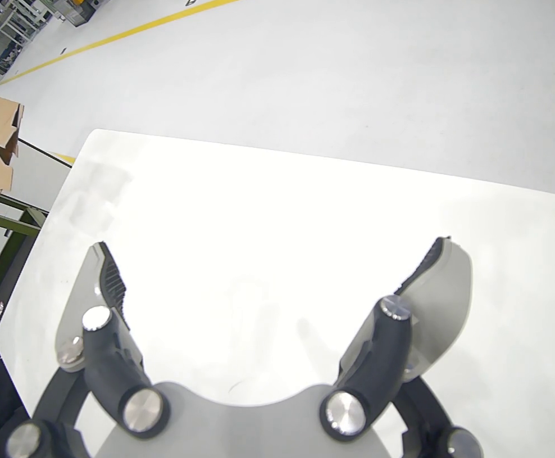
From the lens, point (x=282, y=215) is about 34.6 cm away.
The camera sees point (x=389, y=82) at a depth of 107.1 cm.
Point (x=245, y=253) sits 35.3 cm from the camera.
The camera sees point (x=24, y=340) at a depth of 49.9 cm.
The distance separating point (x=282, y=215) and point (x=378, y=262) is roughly 12.8 cm.
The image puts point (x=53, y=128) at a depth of 234.5 cm.
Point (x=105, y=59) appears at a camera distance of 236.9 cm.
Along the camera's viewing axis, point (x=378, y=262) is 28.2 cm out.
